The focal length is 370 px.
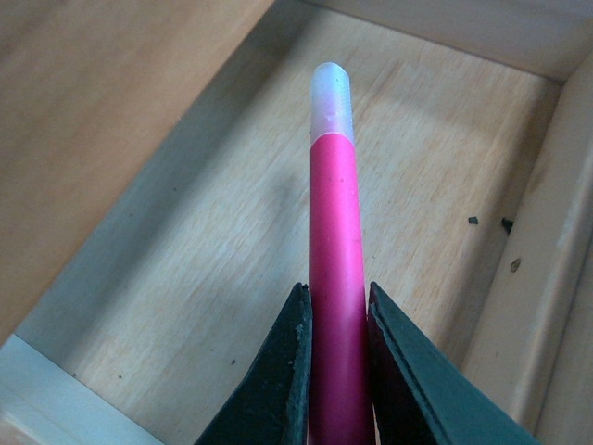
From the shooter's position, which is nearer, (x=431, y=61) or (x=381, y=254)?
(x=381, y=254)

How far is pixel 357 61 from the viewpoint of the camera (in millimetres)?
277

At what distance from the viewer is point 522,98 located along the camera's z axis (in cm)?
25.3

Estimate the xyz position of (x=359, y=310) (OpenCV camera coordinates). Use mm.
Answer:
(16, 21, 93)

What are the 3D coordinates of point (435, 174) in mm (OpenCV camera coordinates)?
(89, -34, 236)

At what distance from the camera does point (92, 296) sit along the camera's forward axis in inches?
8.64

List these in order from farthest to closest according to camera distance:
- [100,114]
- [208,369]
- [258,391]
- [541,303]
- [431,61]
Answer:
1. [431,61]
2. [208,369]
3. [541,303]
4. [100,114]
5. [258,391]

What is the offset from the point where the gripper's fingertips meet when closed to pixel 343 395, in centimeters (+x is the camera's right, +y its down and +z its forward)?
(0.0, 1.9, -2.1)

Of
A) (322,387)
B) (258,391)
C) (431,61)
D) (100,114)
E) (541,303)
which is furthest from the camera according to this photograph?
(431,61)

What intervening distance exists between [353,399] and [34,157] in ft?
0.316

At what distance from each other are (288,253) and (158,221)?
8.7 cm

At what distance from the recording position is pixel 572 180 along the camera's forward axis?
164 millimetres

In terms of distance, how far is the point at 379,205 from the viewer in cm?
23.1

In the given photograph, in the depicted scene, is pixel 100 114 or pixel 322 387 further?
pixel 100 114

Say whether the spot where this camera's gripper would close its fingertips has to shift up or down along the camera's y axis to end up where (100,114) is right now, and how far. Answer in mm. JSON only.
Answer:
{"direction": "up", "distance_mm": 50}

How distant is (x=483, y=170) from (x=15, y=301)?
24.6 cm

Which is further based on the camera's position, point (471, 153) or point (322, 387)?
point (471, 153)

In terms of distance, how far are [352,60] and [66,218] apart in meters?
0.237

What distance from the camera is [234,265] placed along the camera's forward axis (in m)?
0.221

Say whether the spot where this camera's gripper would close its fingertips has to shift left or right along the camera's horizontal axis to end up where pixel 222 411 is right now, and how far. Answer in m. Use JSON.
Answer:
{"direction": "left", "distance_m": 0.022}

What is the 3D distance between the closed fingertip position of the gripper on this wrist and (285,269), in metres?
0.118

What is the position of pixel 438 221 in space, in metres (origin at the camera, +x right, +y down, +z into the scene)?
(0.086, -0.004, 0.224)

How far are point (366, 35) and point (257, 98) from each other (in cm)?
10.2

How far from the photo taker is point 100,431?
162 millimetres

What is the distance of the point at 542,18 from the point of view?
0.228 metres

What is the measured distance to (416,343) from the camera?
0.075m
